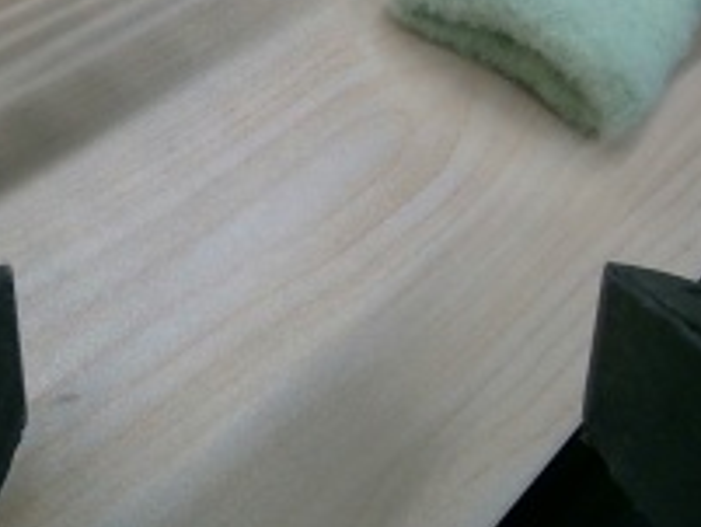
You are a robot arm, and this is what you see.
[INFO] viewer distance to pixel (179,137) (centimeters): 13.9
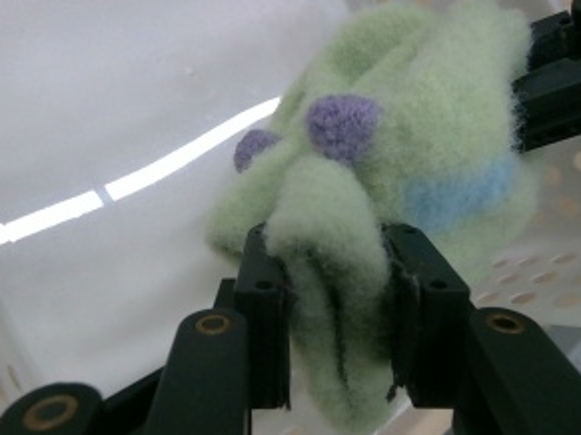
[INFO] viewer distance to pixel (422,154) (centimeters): 9.1
